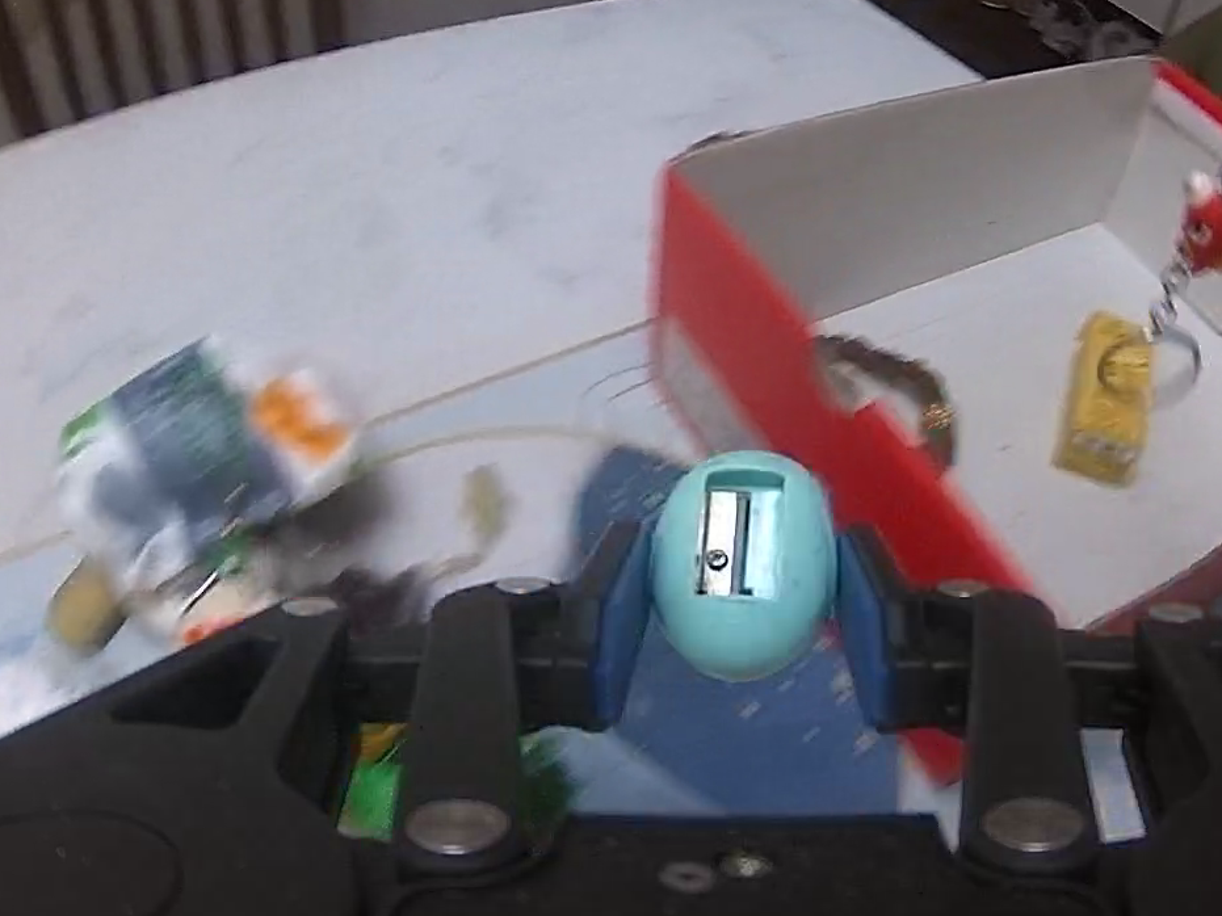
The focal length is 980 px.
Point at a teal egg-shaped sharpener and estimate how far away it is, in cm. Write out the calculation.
Pixel: (744, 537)
Endpoints: (744, 452), (744, 680)
Size in pixels = 680 − 452 = 228 px
Physical size ≈ 3.8 cm
Depth = focal length × physical size / size in pixels = 980 × 3.8 / 228 = 16.3 cm
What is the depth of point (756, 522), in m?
0.155
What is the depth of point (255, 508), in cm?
29.3
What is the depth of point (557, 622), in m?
0.112
